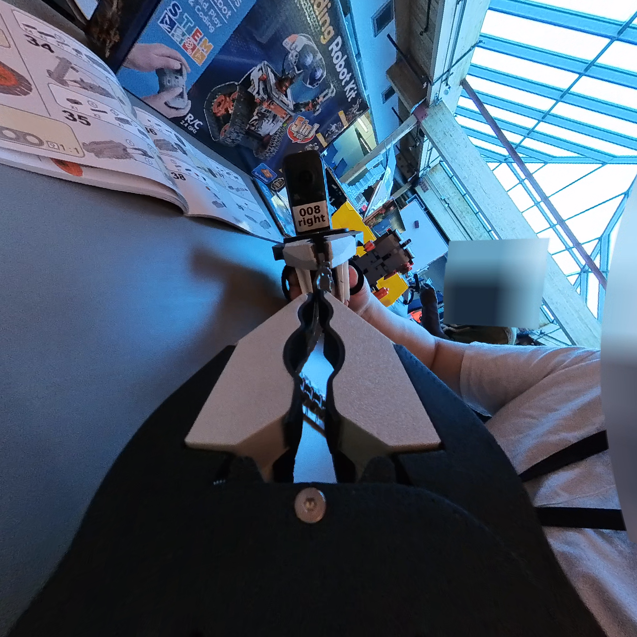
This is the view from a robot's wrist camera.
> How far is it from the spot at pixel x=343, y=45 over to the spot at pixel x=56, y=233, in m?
0.408 m.
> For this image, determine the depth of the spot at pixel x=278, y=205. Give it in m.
0.487 m.
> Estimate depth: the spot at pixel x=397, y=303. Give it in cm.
140.9 cm.
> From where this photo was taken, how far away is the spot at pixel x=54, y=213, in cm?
13.5 cm.
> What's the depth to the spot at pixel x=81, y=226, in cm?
14.3 cm.
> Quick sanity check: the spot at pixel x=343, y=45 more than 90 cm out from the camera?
No.
